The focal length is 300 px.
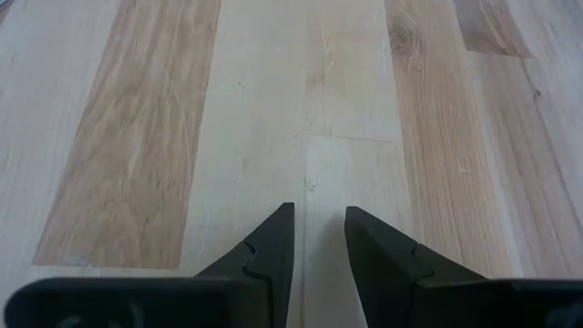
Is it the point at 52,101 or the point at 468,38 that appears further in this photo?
the point at 468,38

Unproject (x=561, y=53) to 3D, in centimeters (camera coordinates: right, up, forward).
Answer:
(14.3, 6.0, 15.7)

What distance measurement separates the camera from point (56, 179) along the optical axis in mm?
100

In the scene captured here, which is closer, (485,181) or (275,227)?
(275,227)

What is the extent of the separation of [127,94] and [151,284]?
10.2 centimetres

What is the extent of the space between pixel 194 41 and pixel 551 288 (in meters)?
0.137

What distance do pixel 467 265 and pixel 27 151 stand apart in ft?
0.532

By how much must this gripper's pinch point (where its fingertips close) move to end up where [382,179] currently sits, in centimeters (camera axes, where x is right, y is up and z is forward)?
(2.4, 1.3, 0.6)

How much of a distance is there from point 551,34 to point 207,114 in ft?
0.622

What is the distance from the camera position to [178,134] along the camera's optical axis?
0.112 metres

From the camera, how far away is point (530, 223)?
0.384 feet

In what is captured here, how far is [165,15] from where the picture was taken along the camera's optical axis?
134 millimetres

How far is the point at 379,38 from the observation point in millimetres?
143

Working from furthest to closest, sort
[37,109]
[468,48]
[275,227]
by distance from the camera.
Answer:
[468,48], [37,109], [275,227]

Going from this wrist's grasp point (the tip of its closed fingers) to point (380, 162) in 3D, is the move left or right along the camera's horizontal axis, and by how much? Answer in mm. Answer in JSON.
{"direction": "right", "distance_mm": 24}

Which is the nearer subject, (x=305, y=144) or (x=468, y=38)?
(x=305, y=144)

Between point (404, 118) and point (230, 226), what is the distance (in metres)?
0.085

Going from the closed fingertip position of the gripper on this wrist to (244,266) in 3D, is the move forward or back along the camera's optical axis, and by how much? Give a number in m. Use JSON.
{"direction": "back", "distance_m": 0.046}

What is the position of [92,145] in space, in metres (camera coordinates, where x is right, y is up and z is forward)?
(-0.072, 0.007, 0.106)

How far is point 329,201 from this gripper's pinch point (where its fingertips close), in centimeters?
0.6

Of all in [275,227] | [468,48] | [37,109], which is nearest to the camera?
[275,227]

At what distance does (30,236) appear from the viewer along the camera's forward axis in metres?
0.093

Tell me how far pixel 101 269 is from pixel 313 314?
69mm

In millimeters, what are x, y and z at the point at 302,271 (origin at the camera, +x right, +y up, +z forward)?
(4, -36, 100)

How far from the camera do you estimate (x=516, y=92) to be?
0.464 ft

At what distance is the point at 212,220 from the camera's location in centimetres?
10.2

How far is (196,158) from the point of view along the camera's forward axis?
0.357 ft
